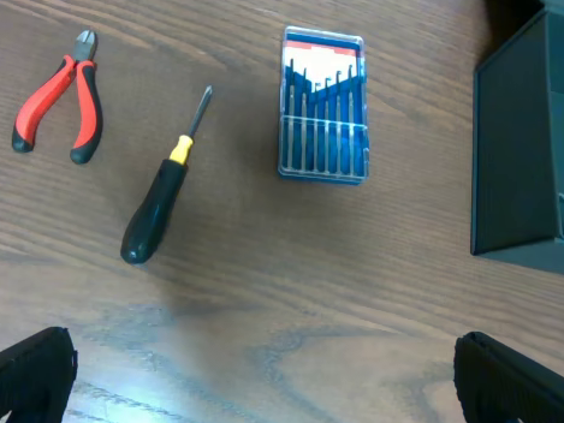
Please determine how far apart the point at x=12, y=21 and the point at x=124, y=332 are. I need it in cm.
Answer:
25.6
From where this photo was taken, how far away is the point at x=420, y=252, in cm?
Answer:
31.3
The point at x=420, y=252 is how far from the point at x=409, y=138, in cm?
Answer:
9.9
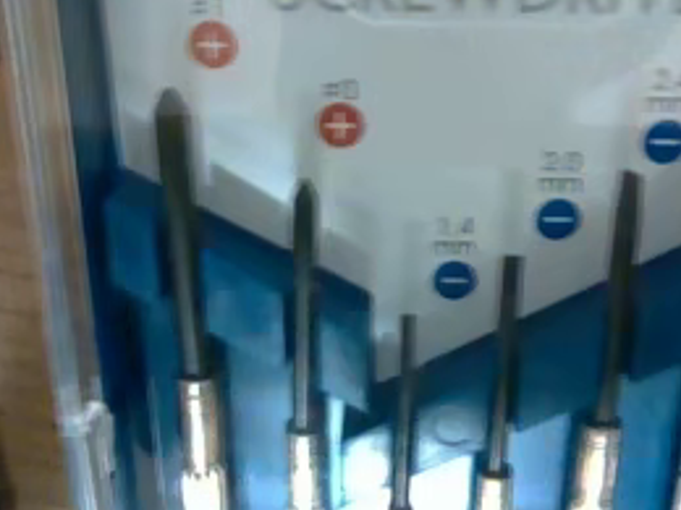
Please determine how far apart the point at x=640, y=145 and the point at x=284, y=1 are. I need it in cm.
Answer:
3.3
From where this photo was taken, how far away is the point at x=454, y=14, in cm?
Answer:
7.0
The point at x=14, y=393 is how far from the point at x=375, y=124, in cm?
Answer:
5.3
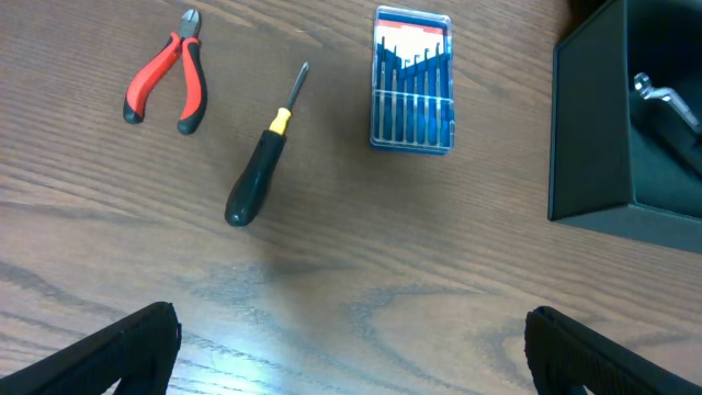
Please determine how far apart the point at x=221, y=25 and the point at x=619, y=162 are. I need it in cm.
Answer:
33.1
From where this photo was taken, how far away is the point at x=619, y=162, in cm?
Answer:
25.1
The point at x=603, y=29 is how far from the point at x=467, y=349, in cm?
Answer:
28.0
